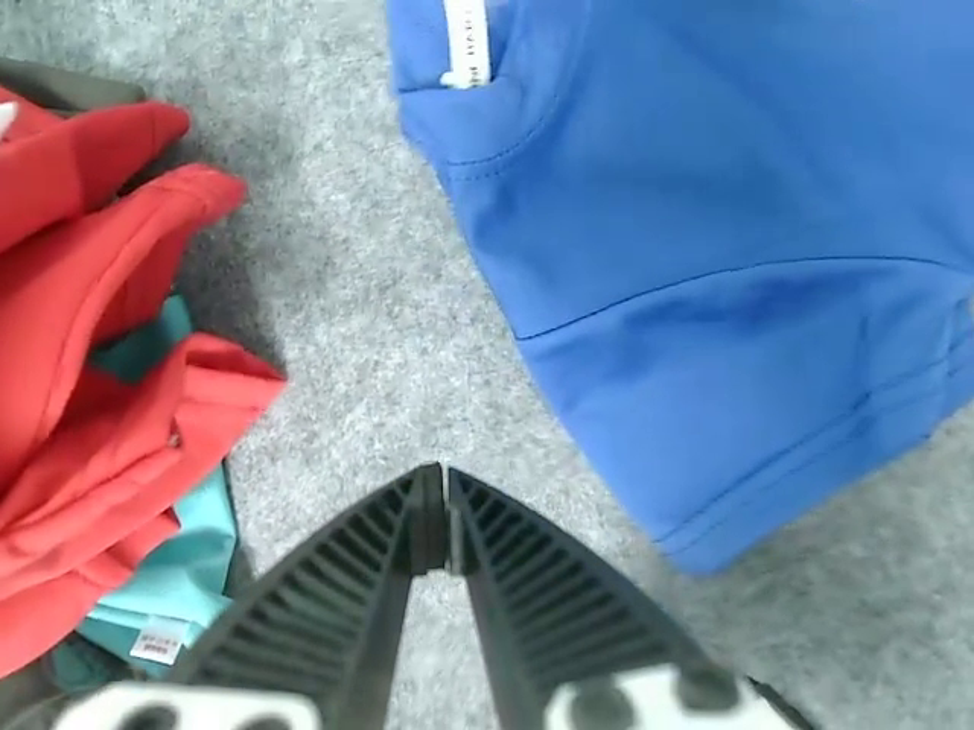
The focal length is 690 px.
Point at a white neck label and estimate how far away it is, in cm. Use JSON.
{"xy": [467, 34], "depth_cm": 19.9}
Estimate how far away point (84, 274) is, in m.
0.156
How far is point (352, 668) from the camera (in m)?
0.082
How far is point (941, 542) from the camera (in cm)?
22.6
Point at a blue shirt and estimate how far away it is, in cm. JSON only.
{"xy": [711, 196], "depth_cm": 21.7}
